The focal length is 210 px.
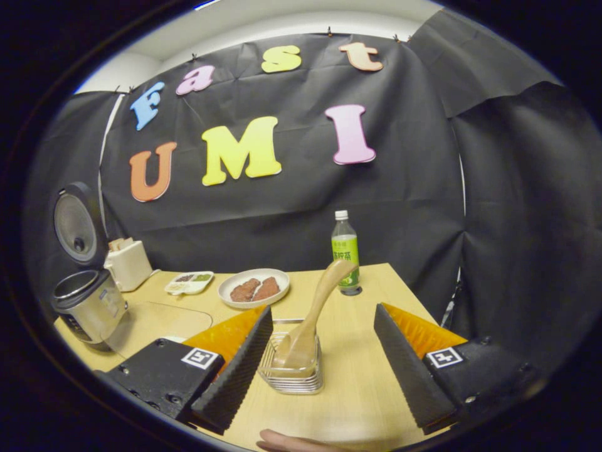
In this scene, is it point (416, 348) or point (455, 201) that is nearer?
point (416, 348)

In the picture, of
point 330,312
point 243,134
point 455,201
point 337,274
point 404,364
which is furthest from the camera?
point 243,134

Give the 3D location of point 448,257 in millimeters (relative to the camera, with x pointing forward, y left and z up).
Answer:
(701, -648, -159)

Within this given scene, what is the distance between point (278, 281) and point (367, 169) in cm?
56.8

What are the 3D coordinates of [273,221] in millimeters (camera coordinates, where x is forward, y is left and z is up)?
(807, 111, 22)

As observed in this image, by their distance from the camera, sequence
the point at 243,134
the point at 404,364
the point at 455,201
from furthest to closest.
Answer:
the point at 243,134 > the point at 455,201 > the point at 404,364

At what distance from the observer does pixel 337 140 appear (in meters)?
0.725

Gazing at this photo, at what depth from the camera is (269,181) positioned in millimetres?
787

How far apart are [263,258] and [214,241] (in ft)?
0.774

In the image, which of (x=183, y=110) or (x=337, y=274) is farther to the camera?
(x=183, y=110)

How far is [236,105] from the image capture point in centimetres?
73.4

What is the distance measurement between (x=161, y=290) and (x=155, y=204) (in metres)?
0.474

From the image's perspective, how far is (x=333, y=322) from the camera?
14.08 inches

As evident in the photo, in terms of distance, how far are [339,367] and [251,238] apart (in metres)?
0.677

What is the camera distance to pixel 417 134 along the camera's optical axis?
65.0 cm

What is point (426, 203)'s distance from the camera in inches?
27.29

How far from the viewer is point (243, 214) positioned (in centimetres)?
81.1

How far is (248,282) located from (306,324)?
0.385 meters

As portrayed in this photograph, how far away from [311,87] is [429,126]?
1.829 feet

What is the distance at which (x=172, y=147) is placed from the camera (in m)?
0.730

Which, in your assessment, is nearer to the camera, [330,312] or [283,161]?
[330,312]

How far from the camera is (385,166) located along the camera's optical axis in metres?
0.712

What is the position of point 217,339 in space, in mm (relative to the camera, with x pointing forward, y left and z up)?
(93, 52, -75)
